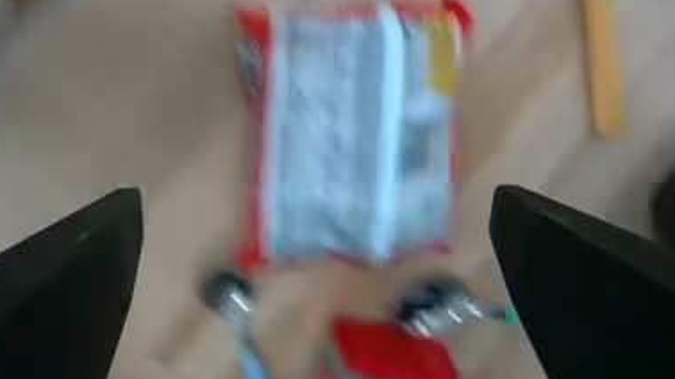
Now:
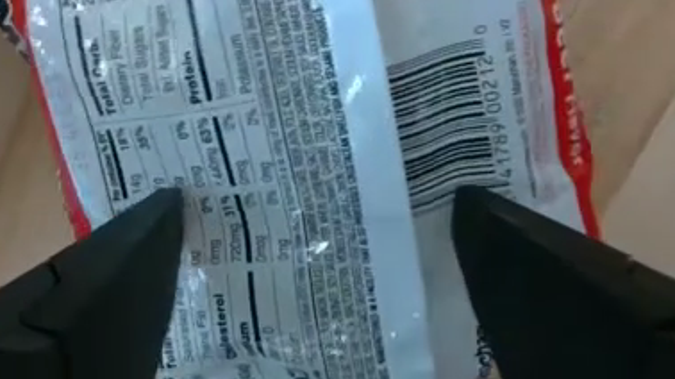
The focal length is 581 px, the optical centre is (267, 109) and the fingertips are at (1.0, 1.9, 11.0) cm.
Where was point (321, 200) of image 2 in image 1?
[365, 160]
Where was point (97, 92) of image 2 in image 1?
[291, 108]
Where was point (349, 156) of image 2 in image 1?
[379, 148]
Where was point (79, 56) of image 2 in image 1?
[288, 93]
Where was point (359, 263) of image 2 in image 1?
[373, 186]
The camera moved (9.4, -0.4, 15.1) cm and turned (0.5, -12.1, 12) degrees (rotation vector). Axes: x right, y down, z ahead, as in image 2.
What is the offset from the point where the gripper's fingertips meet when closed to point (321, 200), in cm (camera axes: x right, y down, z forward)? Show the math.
Match in image 1: (365, 160)
Lens distortion: small
With the camera's turn undone = (365, 160) rotated by (-0.5, 12.1, -12) degrees = (507, 132)
Shift in x = 507 - 321 = 186 px
Pixels from centre = 507 - 267 = 240 px
Depth = (focal length · move right - pixels from centre · move ahead) / shift = (581 · 9.4 - 240 · 15.1) / 186 = (5461.4 - 3624) / 186 = 1837.4 / 186 = 9.9 cm
Right of the camera = (x - centre x) · depth / focal length = (321 - 267) · 9.9 / 581 = 0.9 cm
Down from the camera = (y - centre y) · depth / focal length = (200 - 109) · 9.9 / 581 = 1.6 cm
From the fingertips = (right, down, depth) - fingertips = (0.9, 1.6, 9.9) - (1.0, 1.9, 11.0) = (-0.1, -0.3, -1.1) cm
Is that point where the fingertips would close? yes
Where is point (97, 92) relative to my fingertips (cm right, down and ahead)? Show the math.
Match in image 1: (291, 108)
Lens distortion: small
With the camera's turn undone = (291, 108) rotated by (-0.5, 12.1, -12) degrees = (416, 95)
Shift in x = 416 - 97 = 319 px
Pixels from centre = 416 - 267 = 149 px
Depth = (focal length · move right - pixels from centre · move ahead) / shift = (581 · 9.4 - 149 · 15.1) / 319 = (5461.4 - 2249.9) / 319 = 3211.5 / 319 = 10.1 cm
Right of the camera = (x - centre x) · depth / focal length = (97 - 267) · 10.1 / 581 = -3.0 cm
Down from the camera = (y - centre y) · depth / focal length = (92 - 109) · 10.1 / 581 = -0.3 cm
From the fingertips = (right, down, depth) - fingertips = (-3.0, -0.3, 10.1) - (1.0, 1.9, 11.0) = (-4.0, -2.2, -0.9) cm
Is that point where the fingertips would close? no
